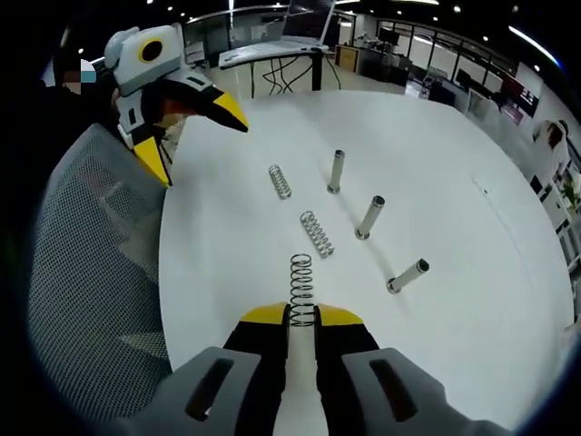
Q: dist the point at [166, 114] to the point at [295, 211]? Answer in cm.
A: The direct distance between the point at [166, 114] and the point at [295, 211] works out to 21.9 centimetres.
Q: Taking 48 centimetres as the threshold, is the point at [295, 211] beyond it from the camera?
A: no
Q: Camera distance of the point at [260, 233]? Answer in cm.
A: The distance from the camera to the point at [260, 233] is 20.7 centimetres.
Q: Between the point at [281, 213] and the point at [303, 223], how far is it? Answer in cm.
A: The direct distance between the point at [303, 223] and the point at [281, 213] works out to 2.9 centimetres.
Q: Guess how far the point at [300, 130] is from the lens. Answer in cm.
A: In camera coordinates, the point at [300, 130] has a depth of 33.2 centimetres.
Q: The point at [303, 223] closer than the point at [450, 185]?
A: yes
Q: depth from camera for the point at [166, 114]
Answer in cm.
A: The distance from the camera to the point at [166, 114] is 18.2 centimetres.
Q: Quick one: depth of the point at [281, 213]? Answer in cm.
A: From the viewpoint of this photo, the point at [281, 213] is 22.3 centimetres away.
